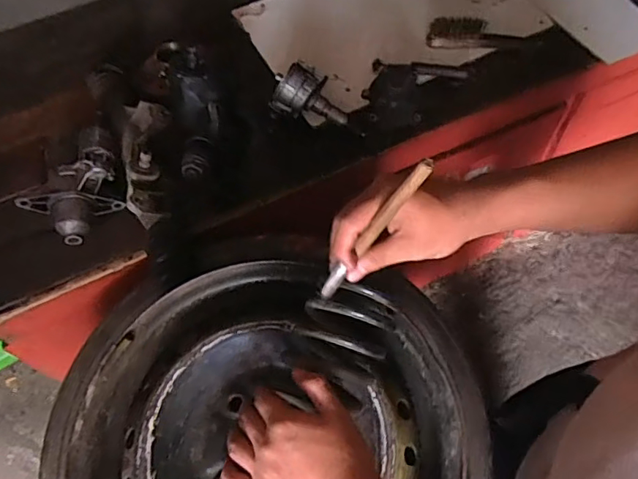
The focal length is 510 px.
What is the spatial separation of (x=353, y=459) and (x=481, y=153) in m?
0.741

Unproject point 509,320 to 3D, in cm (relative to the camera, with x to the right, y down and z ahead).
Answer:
(51.7, 21.9, 137.1)

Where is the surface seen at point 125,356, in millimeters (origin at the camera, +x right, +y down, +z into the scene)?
(-202, 122, 546)

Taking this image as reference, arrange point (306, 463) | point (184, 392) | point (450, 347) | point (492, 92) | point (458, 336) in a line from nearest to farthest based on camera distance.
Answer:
point (306, 463), point (184, 392), point (450, 347), point (492, 92), point (458, 336)

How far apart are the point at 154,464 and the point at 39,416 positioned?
1.021 metres

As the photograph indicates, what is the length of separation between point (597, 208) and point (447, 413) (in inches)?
9.88

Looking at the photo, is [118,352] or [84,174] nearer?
[118,352]

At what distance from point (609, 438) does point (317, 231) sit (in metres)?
0.546

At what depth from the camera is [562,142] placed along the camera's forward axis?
1106 millimetres

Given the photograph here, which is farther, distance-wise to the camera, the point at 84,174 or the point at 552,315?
the point at 552,315

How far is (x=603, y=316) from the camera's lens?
1356mm

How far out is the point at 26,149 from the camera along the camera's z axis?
90.1 centimetres

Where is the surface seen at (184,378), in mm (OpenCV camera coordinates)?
(-138, 143, 535)

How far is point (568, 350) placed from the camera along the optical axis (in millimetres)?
1315

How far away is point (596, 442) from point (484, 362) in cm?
103.7

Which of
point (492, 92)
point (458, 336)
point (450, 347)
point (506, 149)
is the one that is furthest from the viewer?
point (458, 336)

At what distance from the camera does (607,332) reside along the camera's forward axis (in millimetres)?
1345

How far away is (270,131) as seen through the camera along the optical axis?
89.2 centimetres

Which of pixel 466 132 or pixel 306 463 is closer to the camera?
pixel 306 463

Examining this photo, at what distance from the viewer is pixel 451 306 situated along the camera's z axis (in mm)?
1416

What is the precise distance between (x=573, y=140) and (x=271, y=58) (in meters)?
0.680

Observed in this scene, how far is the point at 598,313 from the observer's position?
4.458ft

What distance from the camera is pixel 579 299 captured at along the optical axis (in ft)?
4.508
